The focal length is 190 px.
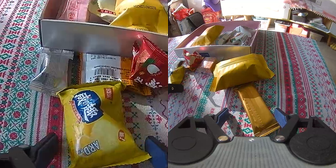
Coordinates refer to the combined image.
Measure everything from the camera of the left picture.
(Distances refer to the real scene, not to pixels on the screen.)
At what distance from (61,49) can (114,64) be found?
0.061m

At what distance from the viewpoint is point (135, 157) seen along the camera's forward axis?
130 mm

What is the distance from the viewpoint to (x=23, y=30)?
240mm

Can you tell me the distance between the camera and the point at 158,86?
16.2 centimetres

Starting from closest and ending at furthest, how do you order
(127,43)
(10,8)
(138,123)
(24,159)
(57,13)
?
(24,159) → (138,123) → (127,43) → (57,13) → (10,8)

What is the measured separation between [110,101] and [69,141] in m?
0.045

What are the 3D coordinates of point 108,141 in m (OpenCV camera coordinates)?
(0.017, 0.041, 0.130)

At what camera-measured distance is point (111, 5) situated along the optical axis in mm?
248

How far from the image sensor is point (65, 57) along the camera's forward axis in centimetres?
19.6

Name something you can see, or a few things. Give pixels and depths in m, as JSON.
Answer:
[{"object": "red packet", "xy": [155, 69], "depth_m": 0.150}, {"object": "open pink box", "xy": [131, 40], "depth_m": 0.190}, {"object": "yellow chip bag", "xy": [99, 123], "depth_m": 0.137}, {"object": "silver packet", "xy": [53, 71], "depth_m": 0.179}]

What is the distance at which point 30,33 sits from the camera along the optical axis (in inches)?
9.35

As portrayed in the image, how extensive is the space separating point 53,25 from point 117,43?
6.8 cm

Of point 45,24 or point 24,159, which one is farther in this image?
point 45,24

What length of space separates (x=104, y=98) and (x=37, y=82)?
68 millimetres

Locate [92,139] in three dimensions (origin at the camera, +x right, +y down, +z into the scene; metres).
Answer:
(0.005, 0.039, 0.132)

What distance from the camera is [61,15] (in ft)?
0.711

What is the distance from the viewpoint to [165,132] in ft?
0.537

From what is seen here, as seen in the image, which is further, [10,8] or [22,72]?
[10,8]
